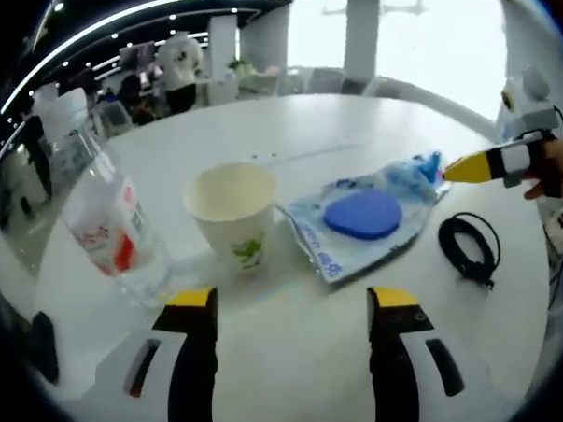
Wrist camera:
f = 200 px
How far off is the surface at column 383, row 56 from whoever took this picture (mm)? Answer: Roughly 1769 millimetres.
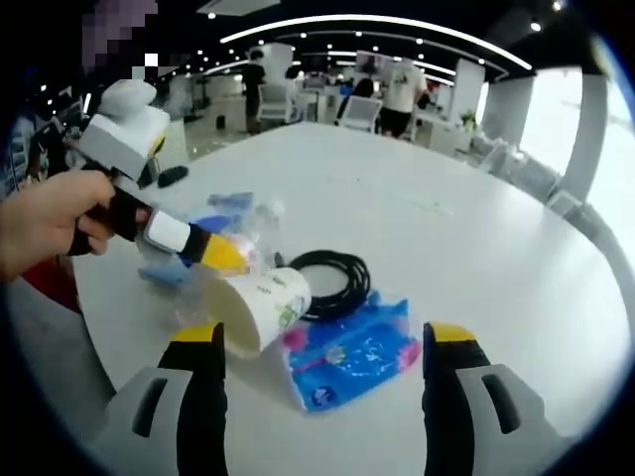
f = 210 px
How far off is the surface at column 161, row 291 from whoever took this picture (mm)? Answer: Roughly 212 millimetres.
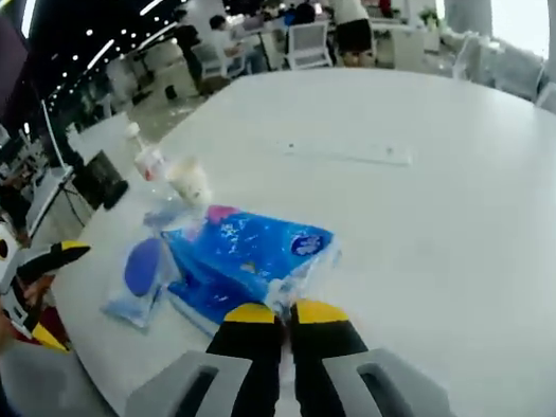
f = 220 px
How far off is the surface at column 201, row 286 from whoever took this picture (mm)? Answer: Roughly 145 millimetres.
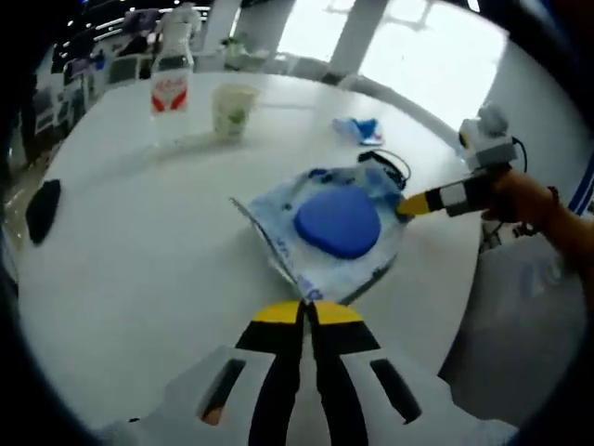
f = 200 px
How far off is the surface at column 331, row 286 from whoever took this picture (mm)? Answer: Roughly 136 millimetres.
